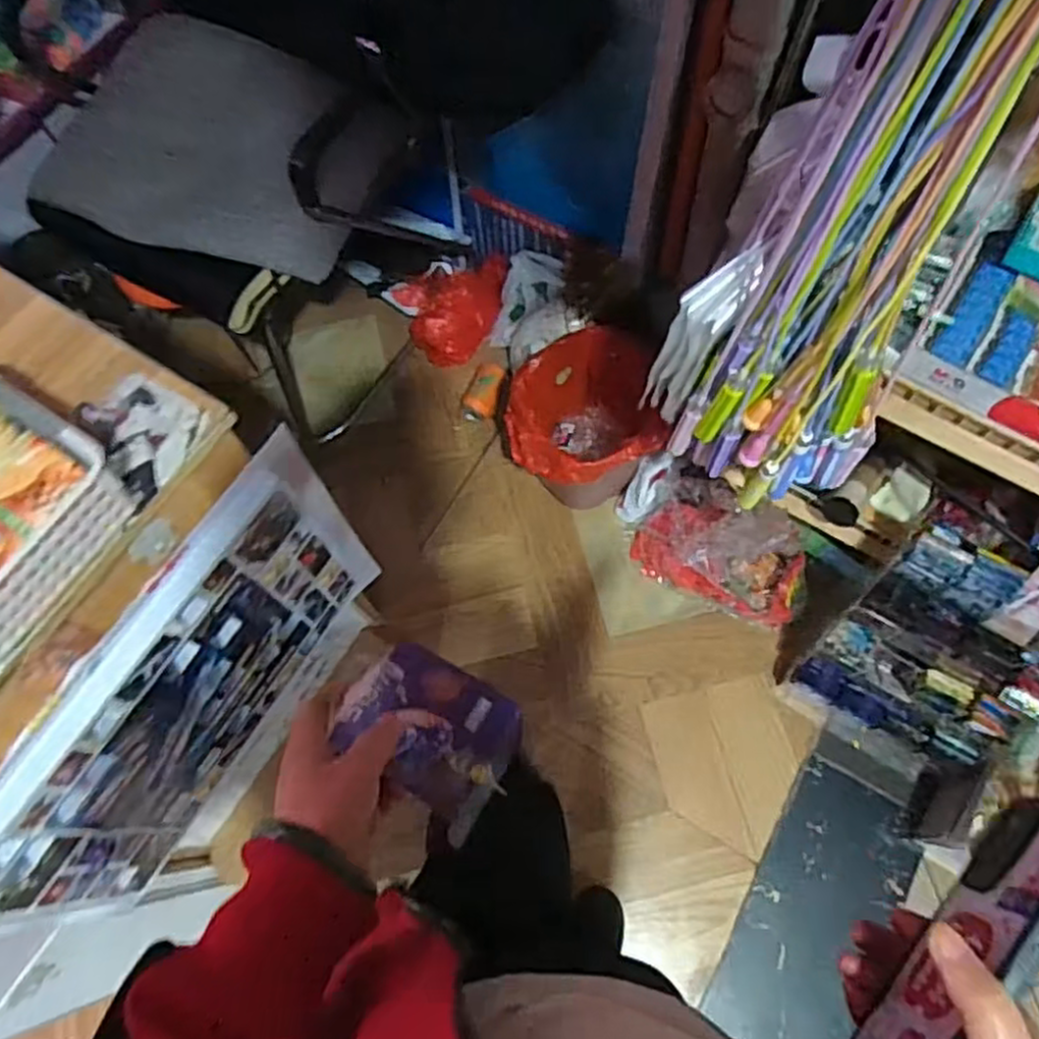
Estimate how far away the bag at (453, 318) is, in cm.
152.9
